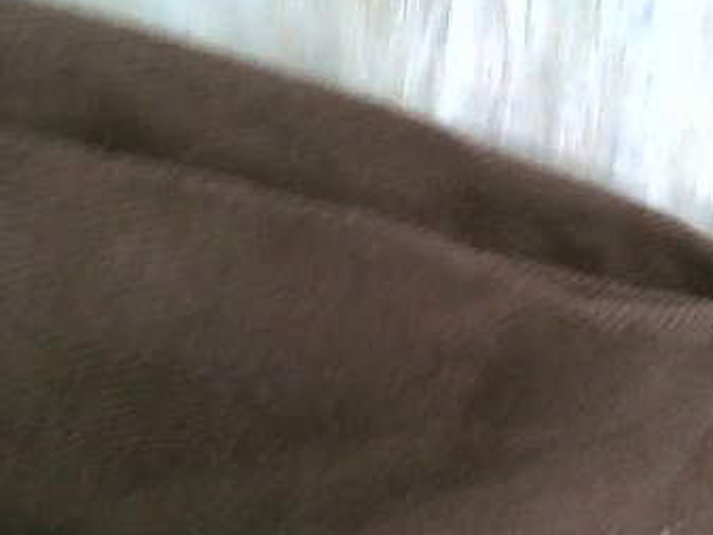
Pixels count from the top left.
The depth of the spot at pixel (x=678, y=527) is 14.1 cm.
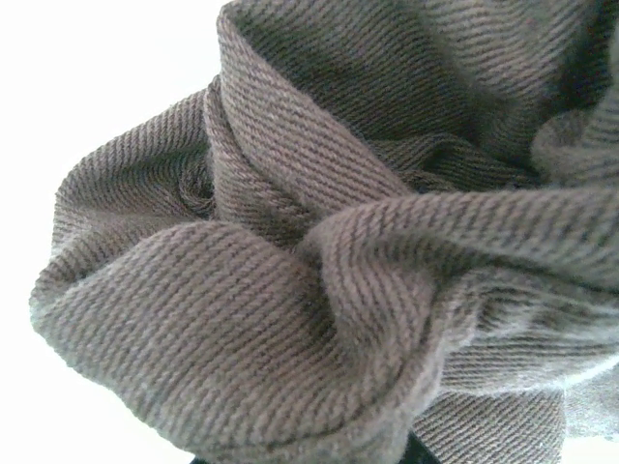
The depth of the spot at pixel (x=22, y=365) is 13.4 cm.
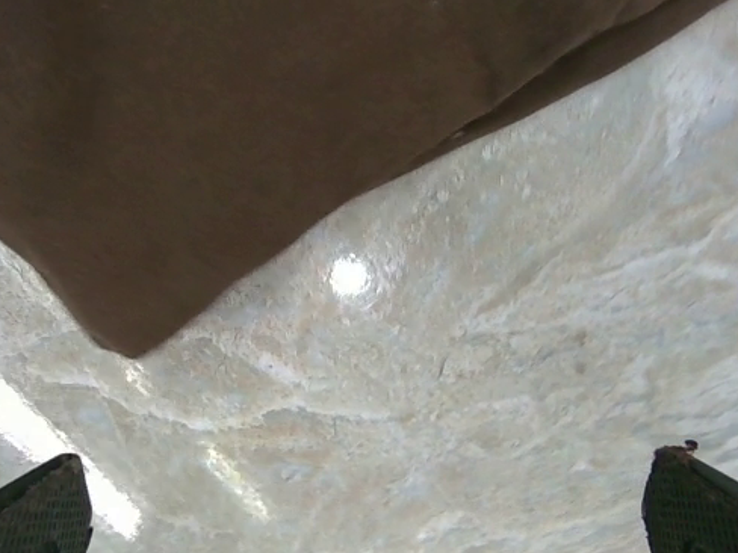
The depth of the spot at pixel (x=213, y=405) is 21.7 cm.
